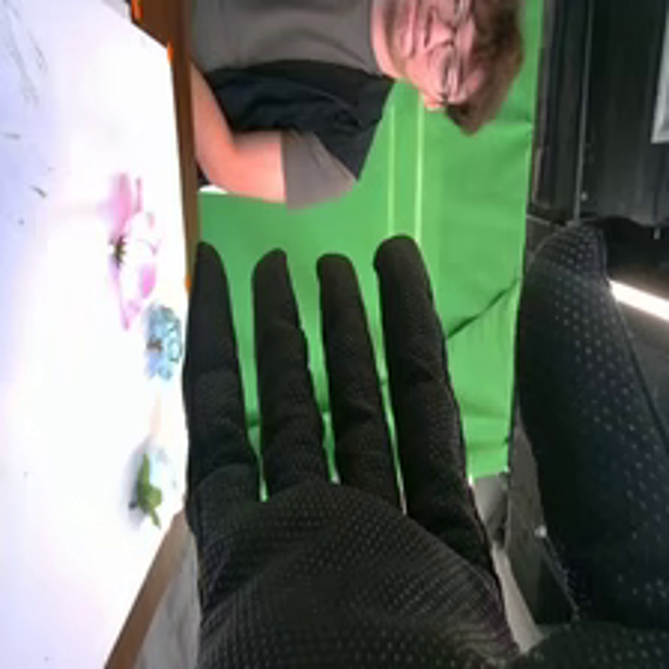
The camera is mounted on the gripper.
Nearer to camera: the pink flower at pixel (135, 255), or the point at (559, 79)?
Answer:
Pretty sure it's the pink flower at pixel (135, 255).
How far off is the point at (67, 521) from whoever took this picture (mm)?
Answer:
The point at (67, 521) sits about 231 mm away.
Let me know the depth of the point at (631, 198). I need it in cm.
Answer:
190.2 cm, roughly.
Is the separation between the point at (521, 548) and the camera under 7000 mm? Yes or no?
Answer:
Yes
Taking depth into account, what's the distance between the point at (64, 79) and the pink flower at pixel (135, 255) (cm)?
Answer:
I get 8.0 cm.
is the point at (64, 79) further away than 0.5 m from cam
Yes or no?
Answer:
No
